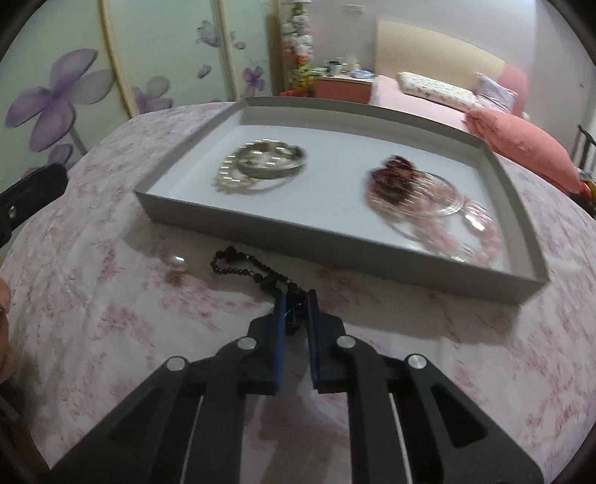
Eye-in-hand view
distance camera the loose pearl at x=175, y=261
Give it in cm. 14.9
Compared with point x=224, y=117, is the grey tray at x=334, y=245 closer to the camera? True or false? true
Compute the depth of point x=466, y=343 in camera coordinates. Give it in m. 0.104
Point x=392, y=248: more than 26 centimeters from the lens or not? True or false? false
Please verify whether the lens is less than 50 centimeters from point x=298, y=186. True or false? true
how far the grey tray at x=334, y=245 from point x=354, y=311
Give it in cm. 3.9
